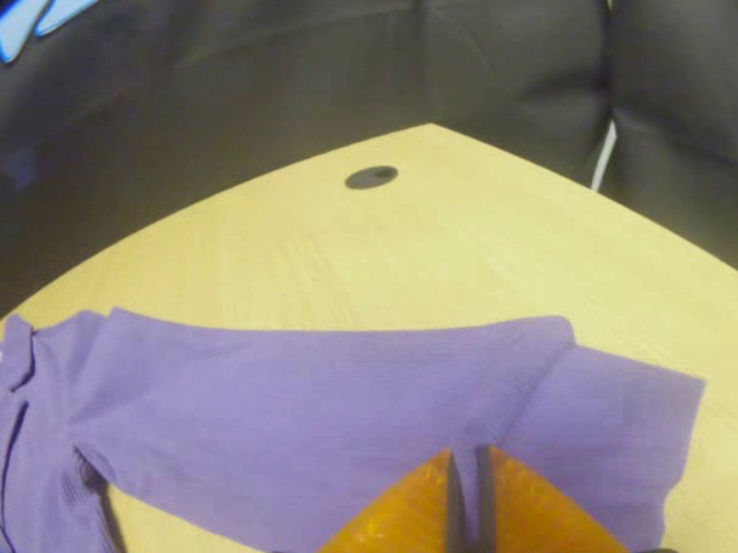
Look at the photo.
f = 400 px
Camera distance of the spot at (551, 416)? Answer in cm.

About 14.1 cm.

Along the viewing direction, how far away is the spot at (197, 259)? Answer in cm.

About 32.3 cm.

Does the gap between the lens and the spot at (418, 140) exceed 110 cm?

No.

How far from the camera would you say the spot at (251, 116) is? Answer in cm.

About 43.7 cm.

